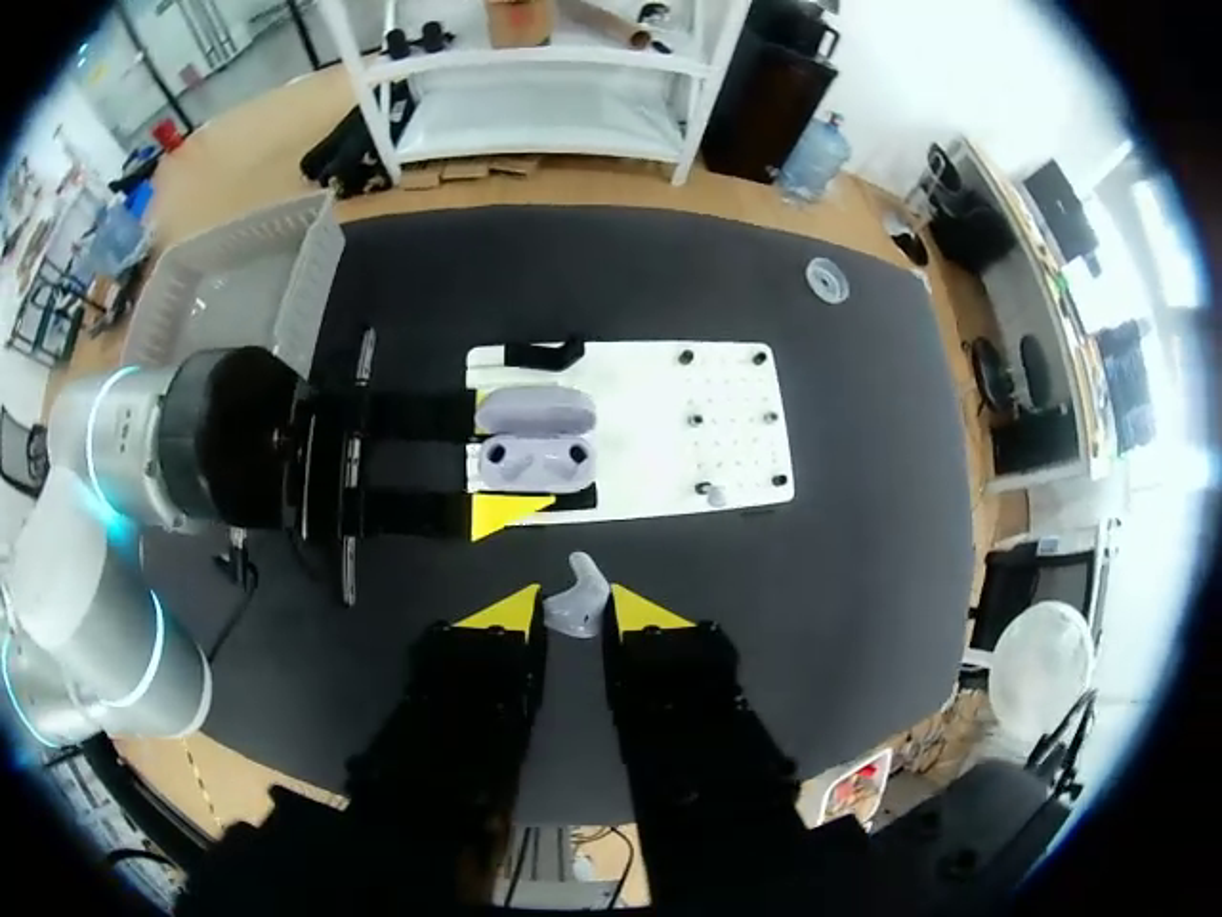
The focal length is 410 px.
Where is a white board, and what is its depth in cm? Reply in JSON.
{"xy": [655, 453], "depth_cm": 34.5}
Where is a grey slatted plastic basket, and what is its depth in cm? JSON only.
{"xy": [264, 281], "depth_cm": 35.8}
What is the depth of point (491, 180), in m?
1.261
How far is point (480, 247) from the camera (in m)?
0.380
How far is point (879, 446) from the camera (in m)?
0.378
